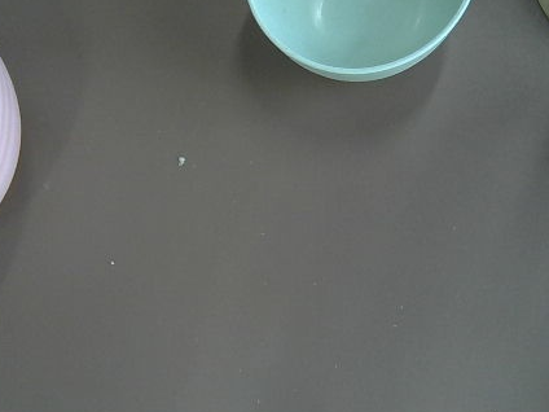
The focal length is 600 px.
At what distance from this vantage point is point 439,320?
0.357m

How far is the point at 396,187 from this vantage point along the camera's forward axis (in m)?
0.378

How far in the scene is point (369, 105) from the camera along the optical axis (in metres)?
0.391

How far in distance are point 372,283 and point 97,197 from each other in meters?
0.194

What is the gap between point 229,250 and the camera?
392 mm

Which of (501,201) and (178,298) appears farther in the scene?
(178,298)

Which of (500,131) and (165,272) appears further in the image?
(165,272)

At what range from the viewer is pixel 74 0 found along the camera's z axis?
1.471ft

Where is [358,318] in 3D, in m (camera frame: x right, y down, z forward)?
(0.052, 0.070, 0.367)

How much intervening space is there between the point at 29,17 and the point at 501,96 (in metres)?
0.336

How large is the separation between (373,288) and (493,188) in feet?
0.319

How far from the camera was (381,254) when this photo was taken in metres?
0.372

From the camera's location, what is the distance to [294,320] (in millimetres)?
375

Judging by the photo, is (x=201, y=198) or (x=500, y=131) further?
(x=201, y=198)

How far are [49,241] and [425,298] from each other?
0.833 ft

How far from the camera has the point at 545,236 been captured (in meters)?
0.354

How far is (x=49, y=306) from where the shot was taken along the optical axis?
0.409 metres

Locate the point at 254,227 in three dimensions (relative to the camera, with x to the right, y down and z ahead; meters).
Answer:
(-0.013, 0.014, 0.391)

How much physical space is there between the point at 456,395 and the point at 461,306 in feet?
0.176

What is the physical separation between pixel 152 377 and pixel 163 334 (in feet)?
0.092

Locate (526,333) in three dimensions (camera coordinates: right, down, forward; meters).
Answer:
(0.151, 0.076, 0.346)
